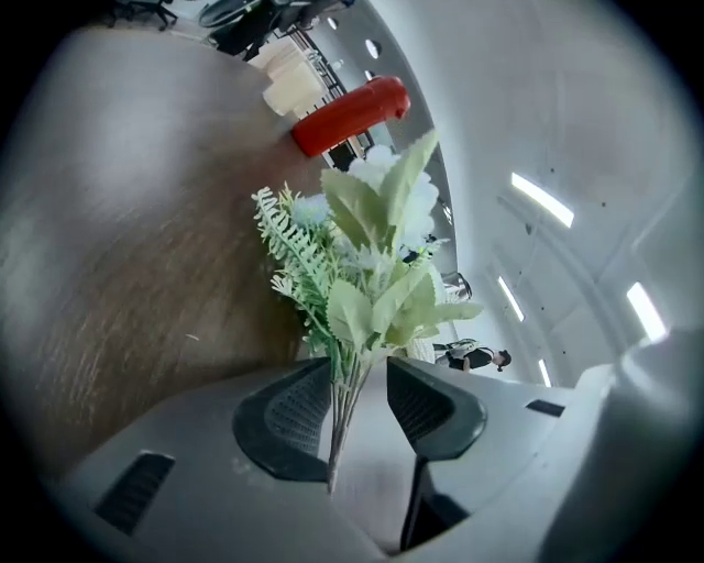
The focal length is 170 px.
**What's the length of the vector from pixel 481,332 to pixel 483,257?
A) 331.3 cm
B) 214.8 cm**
B)

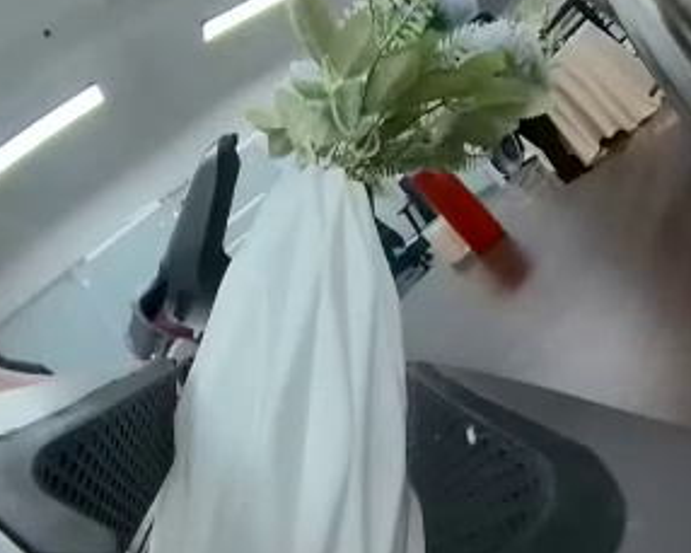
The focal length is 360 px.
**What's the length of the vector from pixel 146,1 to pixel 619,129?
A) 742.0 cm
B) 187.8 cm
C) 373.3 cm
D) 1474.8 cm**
C)

